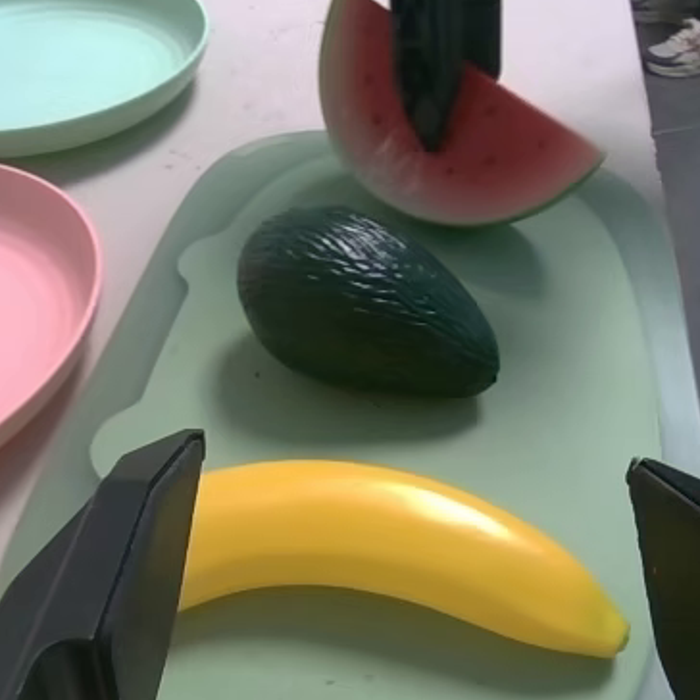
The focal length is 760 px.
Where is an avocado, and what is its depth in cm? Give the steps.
Pixel: (350, 304)
Endpoints: (238, 262), (497, 348)
Size in pixels = √((497 − 238)² + (348 − 262)²) = 273 px
Physical size ≈ 8.2 cm
Depth = focal length × physical size ÷ size in pixels = 760 × 8.2 ÷ 273 = 22.8 cm
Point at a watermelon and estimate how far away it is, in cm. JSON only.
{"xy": [510, 160], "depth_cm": 25.0}
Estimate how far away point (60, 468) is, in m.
0.235
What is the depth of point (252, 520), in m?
0.182
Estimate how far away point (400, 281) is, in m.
0.215
